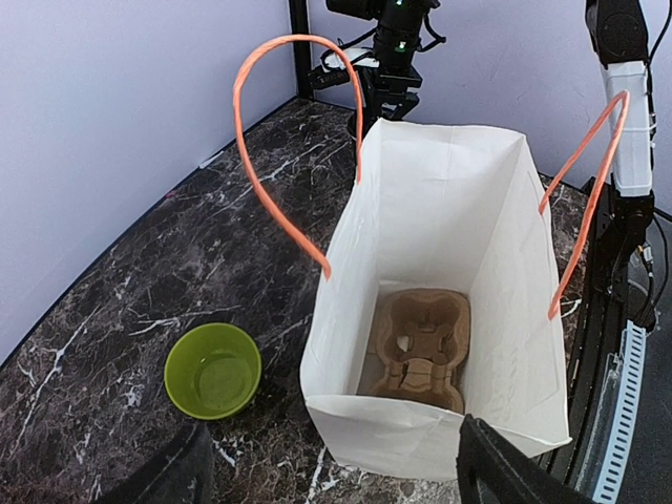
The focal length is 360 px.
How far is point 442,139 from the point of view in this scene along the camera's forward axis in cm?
25.4

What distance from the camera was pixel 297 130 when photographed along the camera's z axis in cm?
73.1

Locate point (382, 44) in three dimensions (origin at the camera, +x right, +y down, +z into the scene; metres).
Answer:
(0.072, -0.271, 0.410)

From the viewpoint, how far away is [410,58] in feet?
1.393

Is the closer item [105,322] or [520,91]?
[105,322]

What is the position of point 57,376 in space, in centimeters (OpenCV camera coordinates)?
(-39.4, 17.9, 40.1)

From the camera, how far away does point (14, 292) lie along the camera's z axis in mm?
424

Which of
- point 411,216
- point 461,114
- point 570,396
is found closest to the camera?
point 411,216

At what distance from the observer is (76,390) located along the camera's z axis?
1.281 feet

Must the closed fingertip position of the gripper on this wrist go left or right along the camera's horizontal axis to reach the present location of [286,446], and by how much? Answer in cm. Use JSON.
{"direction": "left", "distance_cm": 4.7}

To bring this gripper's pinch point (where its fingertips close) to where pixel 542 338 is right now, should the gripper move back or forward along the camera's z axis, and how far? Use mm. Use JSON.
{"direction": "forward", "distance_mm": 76}

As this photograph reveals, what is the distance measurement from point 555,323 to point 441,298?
0.244m

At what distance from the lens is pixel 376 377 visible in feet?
1.291

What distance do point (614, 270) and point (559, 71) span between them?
373 millimetres

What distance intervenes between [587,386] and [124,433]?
58.7 centimetres

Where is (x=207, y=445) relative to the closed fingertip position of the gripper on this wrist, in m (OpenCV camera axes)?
(-0.038, 0.003, 0.000)

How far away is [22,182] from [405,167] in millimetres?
522

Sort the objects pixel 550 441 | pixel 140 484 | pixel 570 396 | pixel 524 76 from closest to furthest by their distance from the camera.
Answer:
pixel 140 484 → pixel 550 441 → pixel 570 396 → pixel 524 76

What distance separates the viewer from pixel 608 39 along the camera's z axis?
0.818 feet

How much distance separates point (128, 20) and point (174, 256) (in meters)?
0.392

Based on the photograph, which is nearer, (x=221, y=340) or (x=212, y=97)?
(x=221, y=340)

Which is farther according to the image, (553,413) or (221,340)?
(221,340)

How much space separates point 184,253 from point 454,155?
427 millimetres

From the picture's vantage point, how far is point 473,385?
30.6 cm

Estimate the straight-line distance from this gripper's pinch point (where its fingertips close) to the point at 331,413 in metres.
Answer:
0.049

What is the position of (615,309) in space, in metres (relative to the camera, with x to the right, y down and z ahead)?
(0.435, 0.084, 0.418)

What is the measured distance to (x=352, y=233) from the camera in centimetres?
20.9
